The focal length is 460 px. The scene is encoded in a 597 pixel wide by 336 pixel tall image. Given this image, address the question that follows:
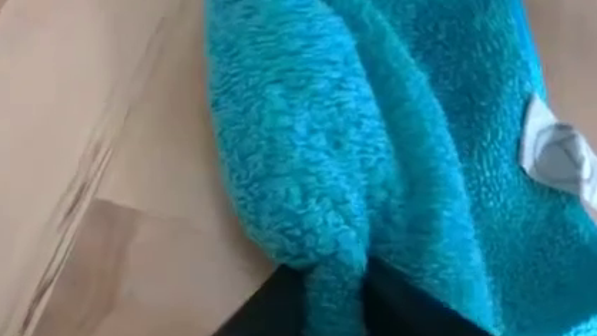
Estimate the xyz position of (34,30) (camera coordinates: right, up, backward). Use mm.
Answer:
(-61, 32, -108)

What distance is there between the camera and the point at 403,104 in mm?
129

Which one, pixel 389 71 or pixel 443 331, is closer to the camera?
pixel 443 331

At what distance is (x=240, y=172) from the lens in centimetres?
10.6

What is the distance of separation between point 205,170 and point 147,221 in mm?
18

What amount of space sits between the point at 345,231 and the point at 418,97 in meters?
0.051

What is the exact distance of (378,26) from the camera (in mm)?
139

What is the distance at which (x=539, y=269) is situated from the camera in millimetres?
126

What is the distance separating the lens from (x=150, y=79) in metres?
0.113

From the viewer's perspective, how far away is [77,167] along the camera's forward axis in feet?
0.328

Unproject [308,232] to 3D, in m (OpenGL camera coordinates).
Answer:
(0.002, -0.014, -0.099)

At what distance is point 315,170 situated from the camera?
0.105 meters

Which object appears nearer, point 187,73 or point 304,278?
point 304,278

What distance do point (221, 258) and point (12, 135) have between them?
0.052 m

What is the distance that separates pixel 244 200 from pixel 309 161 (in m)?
0.017

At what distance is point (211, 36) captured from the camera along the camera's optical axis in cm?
12.1

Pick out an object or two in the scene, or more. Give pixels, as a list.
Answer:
- white label [564, 158]

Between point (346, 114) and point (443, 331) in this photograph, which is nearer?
point (443, 331)
